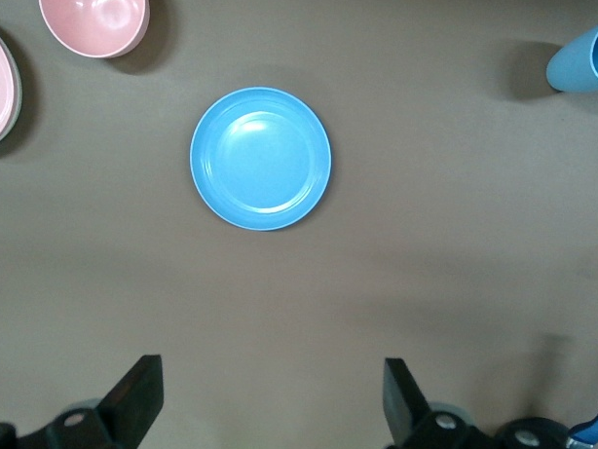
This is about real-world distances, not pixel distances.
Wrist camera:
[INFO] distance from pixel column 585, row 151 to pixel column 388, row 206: 28.7 centimetres
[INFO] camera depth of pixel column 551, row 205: 54.3 centimetres
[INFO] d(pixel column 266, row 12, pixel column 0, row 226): 52.4 centimetres
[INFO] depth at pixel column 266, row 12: 51.5 centimetres
